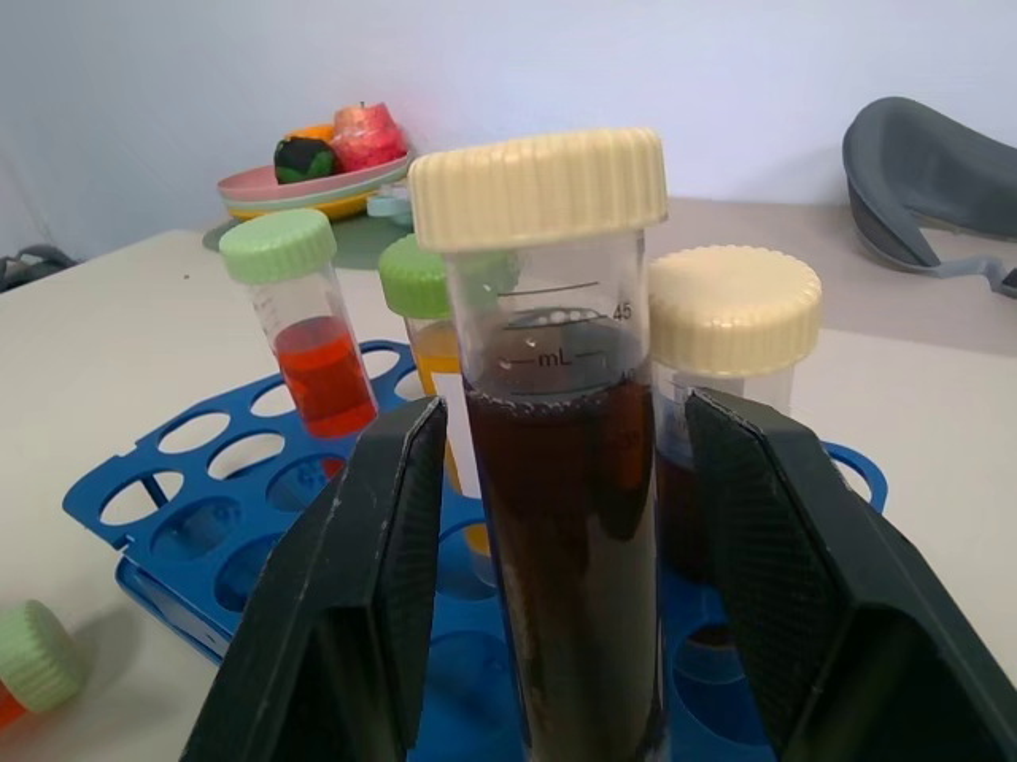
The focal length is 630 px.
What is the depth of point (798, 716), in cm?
6.5
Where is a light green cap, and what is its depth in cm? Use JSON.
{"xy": [277, 246], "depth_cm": 19.2}
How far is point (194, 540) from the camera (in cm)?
19.4
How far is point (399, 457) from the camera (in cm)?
7.5
